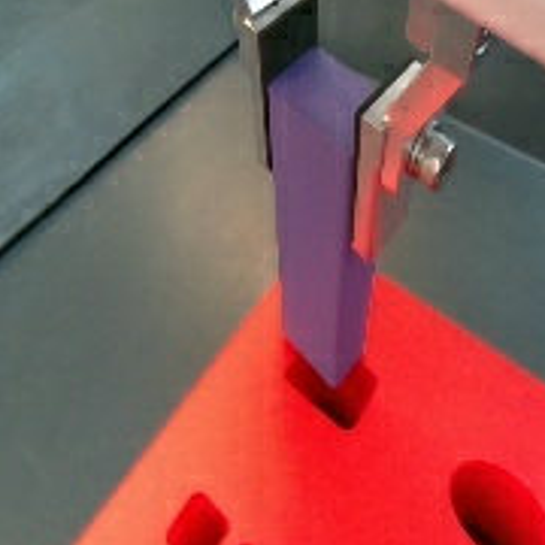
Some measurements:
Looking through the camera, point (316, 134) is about 0.13 metres away.
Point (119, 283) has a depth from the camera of 0.31 metres.
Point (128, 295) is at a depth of 0.30 metres.
